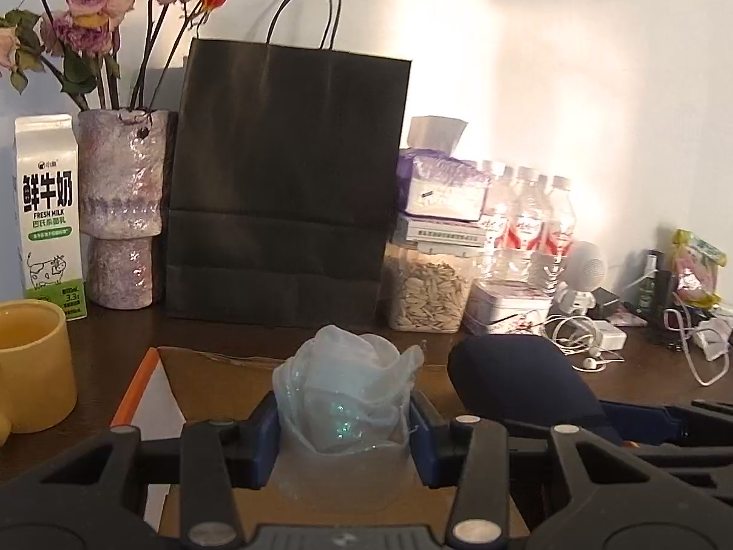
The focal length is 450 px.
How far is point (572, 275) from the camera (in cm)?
65.8
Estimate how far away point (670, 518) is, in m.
0.05
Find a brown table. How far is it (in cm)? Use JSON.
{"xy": [652, 388], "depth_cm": 47.7}
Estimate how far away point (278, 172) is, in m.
0.48
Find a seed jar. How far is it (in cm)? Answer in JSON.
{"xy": [427, 285], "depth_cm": 54.4}
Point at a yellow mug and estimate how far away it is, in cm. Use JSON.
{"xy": [18, 370], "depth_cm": 25.6}
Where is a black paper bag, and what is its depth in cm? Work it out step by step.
Location: (283, 183)
Endpoints: (173, 175), (396, 198)
Size in pixels = sqrt((396 - 173)^2 + (198 - 175)^2) = 224 px
Real size: about 25.2 cm
Distance = focal length * real size / size in pixels = 450 * 25.2 / 224 = 50.6 cm
